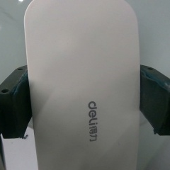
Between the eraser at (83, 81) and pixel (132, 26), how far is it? 1.7 inches
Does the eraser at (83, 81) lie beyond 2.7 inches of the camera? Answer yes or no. yes
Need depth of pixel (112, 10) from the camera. 3.6 inches
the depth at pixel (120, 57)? 3.7 inches
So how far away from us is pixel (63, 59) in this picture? 3.5 inches
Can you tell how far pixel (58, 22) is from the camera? 3.4 inches
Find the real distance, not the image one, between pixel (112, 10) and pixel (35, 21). 1.8 inches
